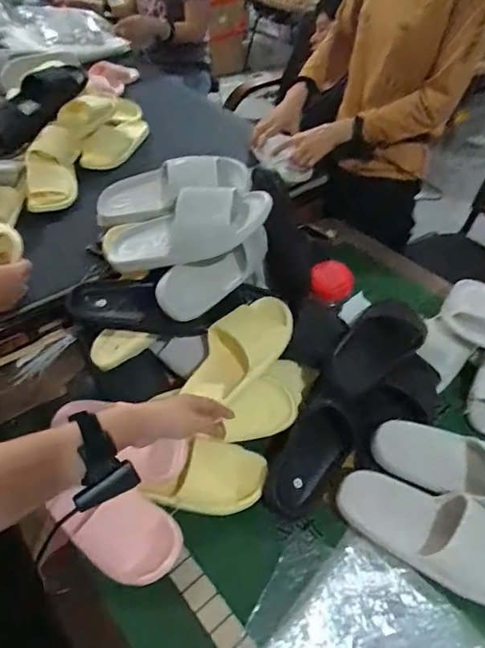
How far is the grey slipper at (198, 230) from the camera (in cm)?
73.0
